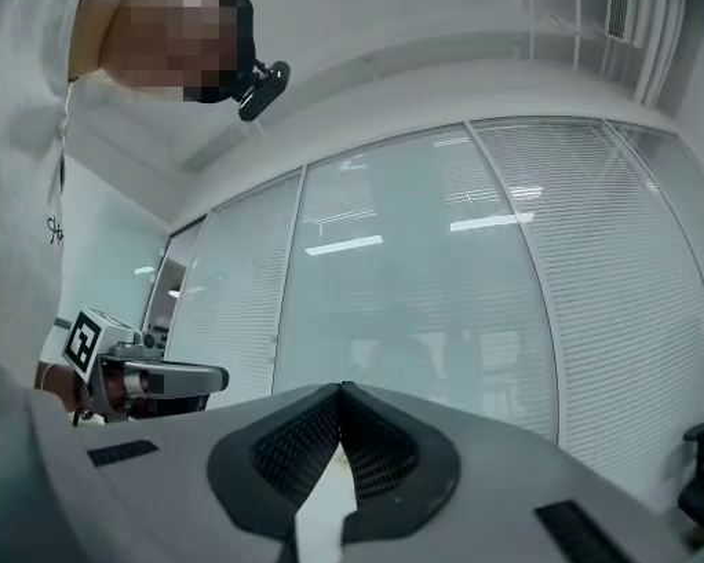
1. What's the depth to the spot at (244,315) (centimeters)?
102.1cm
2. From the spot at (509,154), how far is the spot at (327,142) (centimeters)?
115.3cm
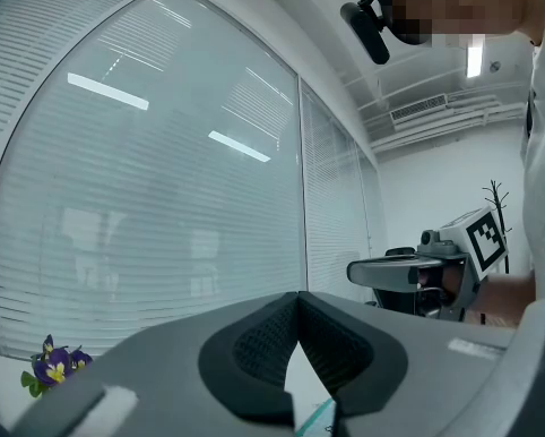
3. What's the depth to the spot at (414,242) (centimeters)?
194.7cm
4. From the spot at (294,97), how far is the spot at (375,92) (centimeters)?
187.9cm
